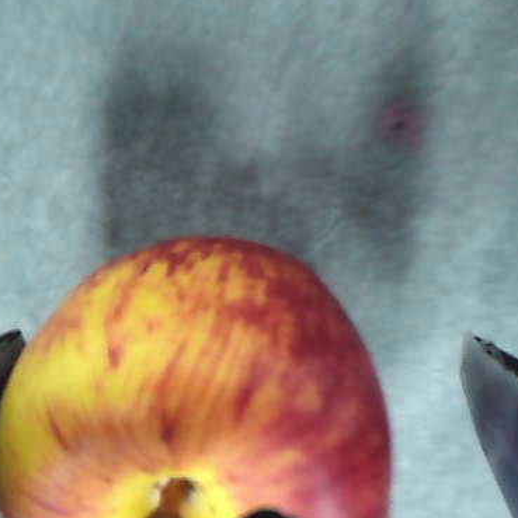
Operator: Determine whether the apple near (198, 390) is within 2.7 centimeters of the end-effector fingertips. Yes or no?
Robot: No.
